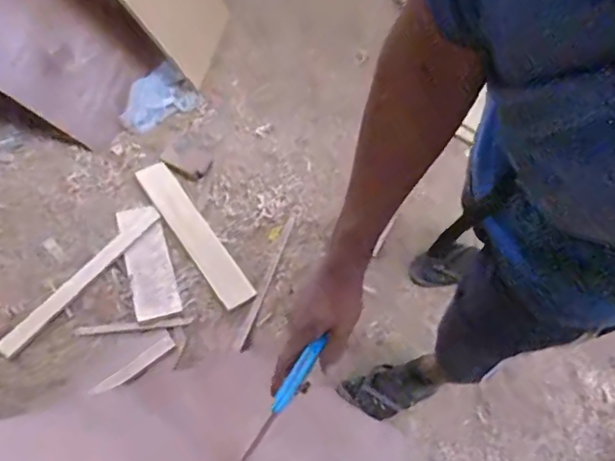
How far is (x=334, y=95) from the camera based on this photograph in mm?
1727

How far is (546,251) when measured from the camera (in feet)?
2.20

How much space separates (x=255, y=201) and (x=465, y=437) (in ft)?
2.84

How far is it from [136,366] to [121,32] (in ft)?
3.17

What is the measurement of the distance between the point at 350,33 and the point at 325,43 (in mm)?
121

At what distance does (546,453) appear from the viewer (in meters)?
1.28

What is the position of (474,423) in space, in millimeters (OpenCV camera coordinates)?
(431, 500, 1330)

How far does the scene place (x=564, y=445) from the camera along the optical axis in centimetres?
128.3

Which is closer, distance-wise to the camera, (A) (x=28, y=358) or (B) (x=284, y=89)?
(A) (x=28, y=358)

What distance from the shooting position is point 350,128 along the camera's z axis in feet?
5.48

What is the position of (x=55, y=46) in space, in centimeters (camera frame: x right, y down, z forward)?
(-67.8, -49.9, 144.3)

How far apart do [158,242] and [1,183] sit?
1.438 feet

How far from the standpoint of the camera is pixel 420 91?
49.1 cm

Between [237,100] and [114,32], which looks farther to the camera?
[237,100]

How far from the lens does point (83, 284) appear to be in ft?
4.44

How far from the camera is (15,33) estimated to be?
4.528ft

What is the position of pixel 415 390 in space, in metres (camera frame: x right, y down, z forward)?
(0.274, 0.402, 1.303)

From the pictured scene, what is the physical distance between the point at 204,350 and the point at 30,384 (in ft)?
1.28

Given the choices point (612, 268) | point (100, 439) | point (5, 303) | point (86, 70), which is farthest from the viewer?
point (86, 70)

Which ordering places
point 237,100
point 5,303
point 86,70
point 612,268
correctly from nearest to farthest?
point 612,268 → point 5,303 → point 86,70 → point 237,100

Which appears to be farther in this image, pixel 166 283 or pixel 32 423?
pixel 166 283

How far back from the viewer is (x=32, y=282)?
133.1cm

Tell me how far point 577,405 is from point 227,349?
0.91 m
